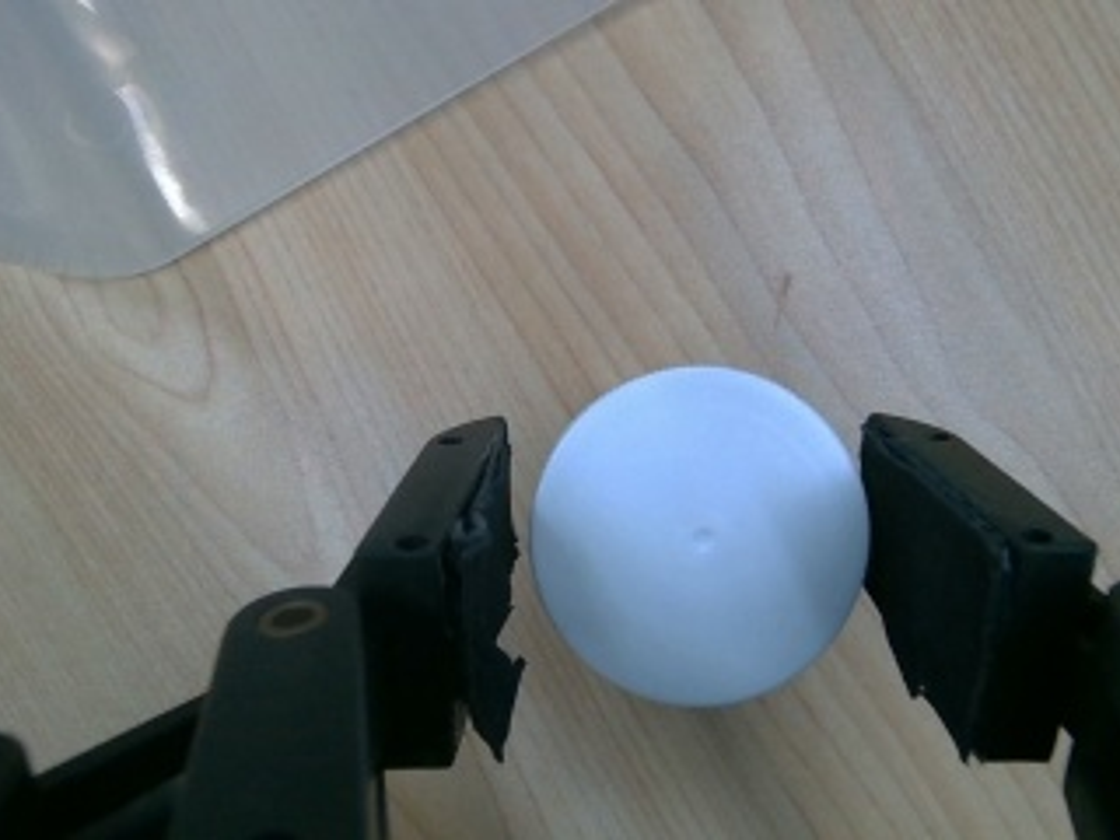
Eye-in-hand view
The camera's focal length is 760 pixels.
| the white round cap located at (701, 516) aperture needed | 0.04 m |
